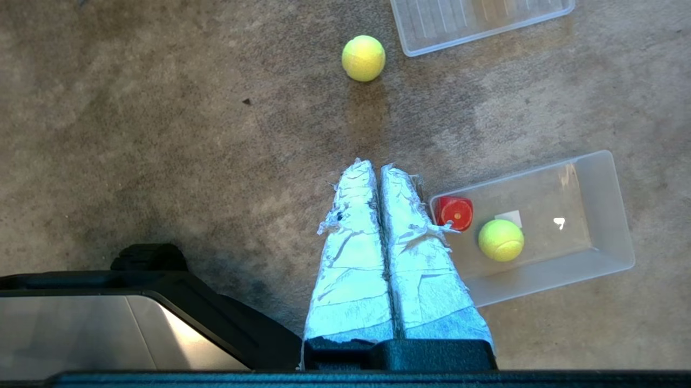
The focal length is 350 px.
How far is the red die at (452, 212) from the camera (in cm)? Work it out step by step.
Actual size ≈ 5.8 cm
Edges: (434, 211), (473, 215)
Size in pixels = √((473 - 434)² + (215 - 211)²) = 39 px
Depth = focal length × actual size / size in pixels = 350 × 5.8 / 39 = 52.1 cm
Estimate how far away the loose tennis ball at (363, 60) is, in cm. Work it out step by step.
Actual size ≈ 6.6 cm
Edges: (363, 35), (363, 82)
Size in pixels = 82 - 35 = 47 px
Depth = focal length × actual size / size in pixels = 350 × 6.6 / 47 = 49.1 cm
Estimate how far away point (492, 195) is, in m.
0.571
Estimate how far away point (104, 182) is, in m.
0.598
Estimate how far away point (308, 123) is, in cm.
57.4
